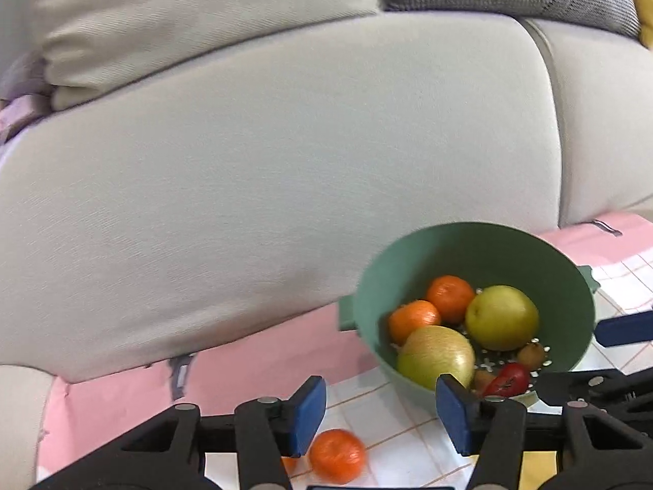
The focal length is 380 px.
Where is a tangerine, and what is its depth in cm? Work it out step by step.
Location: (450, 294)
Opposite edges: (440, 315), (458, 277)
Size in the image = sqrt((458 - 440)**2 + (315 - 277)**2) = 42 px
Real size ~ 4.1 cm
Depth = focal length * real size / size in the image = 380 * 4.1 / 42 = 37.1 cm
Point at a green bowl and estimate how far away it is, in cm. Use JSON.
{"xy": [484, 253], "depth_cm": 37.4}
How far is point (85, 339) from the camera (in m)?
0.344
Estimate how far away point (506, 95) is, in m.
0.408
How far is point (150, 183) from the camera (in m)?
0.314
